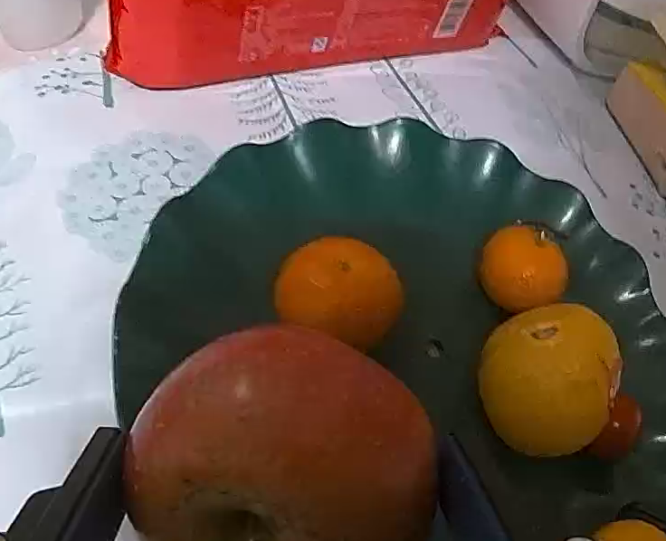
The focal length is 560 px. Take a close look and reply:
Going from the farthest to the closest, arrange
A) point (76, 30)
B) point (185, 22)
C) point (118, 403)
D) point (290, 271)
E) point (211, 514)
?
point (76, 30) > point (185, 22) > point (290, 271) > point (118, 403) > point (211, 514)

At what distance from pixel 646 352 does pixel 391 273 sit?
0.439 feet

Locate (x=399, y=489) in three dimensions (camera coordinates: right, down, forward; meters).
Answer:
(0.013, 0.040, 0.096)

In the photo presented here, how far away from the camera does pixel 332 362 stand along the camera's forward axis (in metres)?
0.10

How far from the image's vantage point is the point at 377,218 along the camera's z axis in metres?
0.26

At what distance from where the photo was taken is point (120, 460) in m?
0.10

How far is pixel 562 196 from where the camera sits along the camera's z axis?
0.891 feet

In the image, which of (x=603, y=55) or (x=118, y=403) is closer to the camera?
(x=118, y=403)

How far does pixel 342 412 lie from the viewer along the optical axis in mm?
96

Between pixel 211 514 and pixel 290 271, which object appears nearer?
pixel 211 514

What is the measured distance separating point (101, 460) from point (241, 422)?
31 millimetres

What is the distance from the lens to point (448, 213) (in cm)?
27.2

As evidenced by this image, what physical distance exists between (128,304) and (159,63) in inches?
6.53

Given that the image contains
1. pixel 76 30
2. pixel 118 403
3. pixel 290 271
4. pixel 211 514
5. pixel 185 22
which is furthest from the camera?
pixel 76 30

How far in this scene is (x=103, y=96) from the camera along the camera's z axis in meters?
0.30

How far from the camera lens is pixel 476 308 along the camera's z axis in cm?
24.2

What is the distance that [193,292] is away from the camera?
0.691 feet

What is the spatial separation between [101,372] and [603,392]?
18.6 centimetres

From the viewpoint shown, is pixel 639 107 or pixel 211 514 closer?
pixel 211 514

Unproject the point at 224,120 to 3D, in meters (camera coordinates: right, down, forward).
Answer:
(-0.059, -0.084, 0.301)

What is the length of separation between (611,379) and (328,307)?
104 millimetres

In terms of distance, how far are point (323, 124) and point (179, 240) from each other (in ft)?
0.32

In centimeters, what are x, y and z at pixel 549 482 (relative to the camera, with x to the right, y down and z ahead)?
(8.8, 8.3, 20.0)
